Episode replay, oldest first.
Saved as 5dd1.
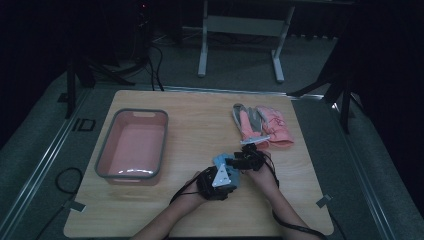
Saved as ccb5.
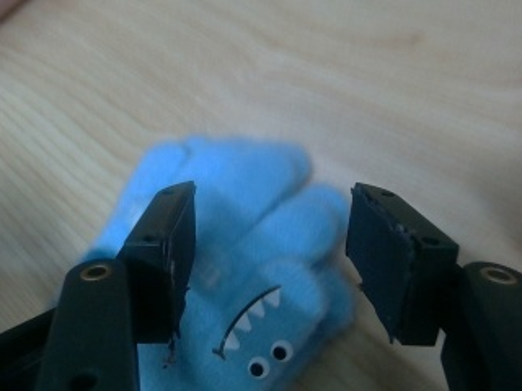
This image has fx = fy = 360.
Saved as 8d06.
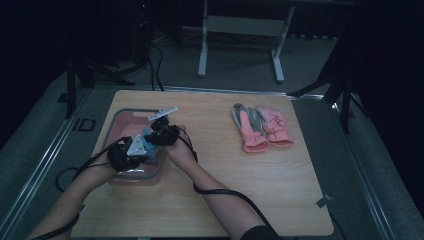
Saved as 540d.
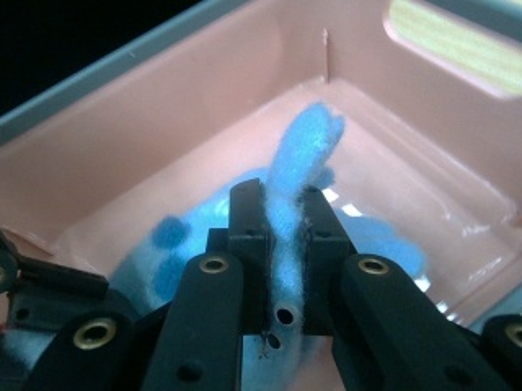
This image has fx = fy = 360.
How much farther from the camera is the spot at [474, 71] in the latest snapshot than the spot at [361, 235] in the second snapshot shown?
3.2 inches
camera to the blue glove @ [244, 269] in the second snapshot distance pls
about 3.7 inches
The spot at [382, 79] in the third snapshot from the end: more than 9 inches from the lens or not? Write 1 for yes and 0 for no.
0
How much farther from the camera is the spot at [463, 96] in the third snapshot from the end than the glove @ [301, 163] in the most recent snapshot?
1.1 inches
